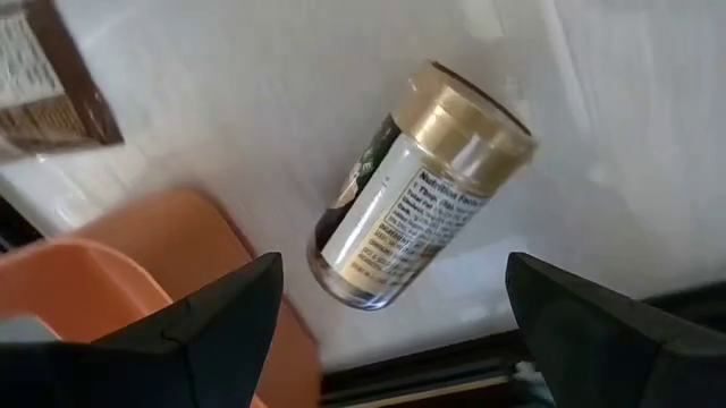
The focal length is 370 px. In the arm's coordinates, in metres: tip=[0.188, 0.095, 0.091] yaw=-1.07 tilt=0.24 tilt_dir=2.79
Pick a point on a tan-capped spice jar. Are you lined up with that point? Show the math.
Tan-capped spice jar: pixel (420, 180)
Going straight down, the gripper lands at: (410, 204)
Offset right in the picture ≈ 0.003 m
Offset up in the picture ≈ 0.010 m
Picture right, in the arm's axes = (cos(yaw), sin(yaw)) = (cos(-1.07), sin(-1.07)) = (0.480, -0.877)
Picture up, in the arm's axes = (-sin(yaw), cos(yaw)) = (0.877, 0.480)
Move = offset right * picture right + offset up * picture up = 0.003 * (0.480, -0.877) + 0.010 * (0.877, 0.480) = (0.010, 0.002) m
Target = tip + move = (0.188, 0.095) + (0.010, 0.002) = (0.198, 0.097) m
Length of the move = sqrt(0.010^2 + 0.002^2) = 0.010 m
Lined up (within 0.02 m)? 0.010 < 0.02, so yes
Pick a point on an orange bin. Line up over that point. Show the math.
Orange bin: pixel (114, 282)
Going straight down, the gripper lands at: (410, 204)
Offset right in the picture ≈ -0.214 m
Offset up in the picture ≈ -0.108 m
Picture right, in the arm's axes = (cos(yaw), sin(yaw)) = (cos(-1.07), sin(-1.07)) = (0.480, -0.877)
Picture up, in the arm's axes = (-sin(yaw), cos(yaw)) = (0.877, 0.480)
Move = offset right * picture right + offset up * picture up = -0.214 * (0.480, -0.877) + (-0.108) * (0.877, 0.480) = (-0.197, 0.136) m
Target = tip + move = (0.188, 0.095) + (-0.197, 0.136) = (-0.009, 0.231) m
Length of the move = sqrt((-0.197)^2 + 0.136^2) = 0.239 m
Lined up to begin with (within 0.02 m)? 0.239 >= 0.02, so no
